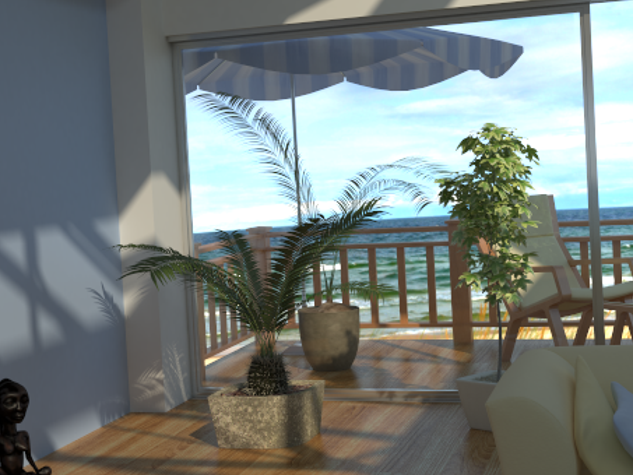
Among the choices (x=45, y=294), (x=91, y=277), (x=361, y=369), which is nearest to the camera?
(x=45, y=294)

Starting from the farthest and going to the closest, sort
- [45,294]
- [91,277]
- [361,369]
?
1. [361,369]
2. [91,277]
3. [45,294]

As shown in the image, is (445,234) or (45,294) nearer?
(45,294)

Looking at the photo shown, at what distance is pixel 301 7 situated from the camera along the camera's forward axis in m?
6.45

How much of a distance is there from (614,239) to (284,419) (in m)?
3.40

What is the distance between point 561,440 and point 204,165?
3853 mm

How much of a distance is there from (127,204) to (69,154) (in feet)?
2.00

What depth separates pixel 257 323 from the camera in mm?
5671

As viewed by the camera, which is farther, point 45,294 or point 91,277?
point 91,277

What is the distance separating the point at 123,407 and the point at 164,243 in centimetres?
89

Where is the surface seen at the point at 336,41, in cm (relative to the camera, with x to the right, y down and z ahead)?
(10, -103, 654)

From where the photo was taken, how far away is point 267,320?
5671mm

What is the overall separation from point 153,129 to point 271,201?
0.76 meters

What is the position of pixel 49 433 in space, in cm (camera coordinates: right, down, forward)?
(-123, 91, 566)

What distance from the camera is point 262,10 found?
651 cm

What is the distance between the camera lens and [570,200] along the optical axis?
6300 mm

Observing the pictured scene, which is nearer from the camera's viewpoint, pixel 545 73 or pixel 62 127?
pixel 62 127

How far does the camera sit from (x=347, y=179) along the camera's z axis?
6.58 meters

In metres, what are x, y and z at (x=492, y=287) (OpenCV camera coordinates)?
(0.80, 0.23, 5.81)

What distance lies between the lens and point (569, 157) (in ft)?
20.6

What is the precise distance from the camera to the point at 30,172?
18.2 ft

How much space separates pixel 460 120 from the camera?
6.41 metres

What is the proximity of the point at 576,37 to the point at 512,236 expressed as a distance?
46.5 inches
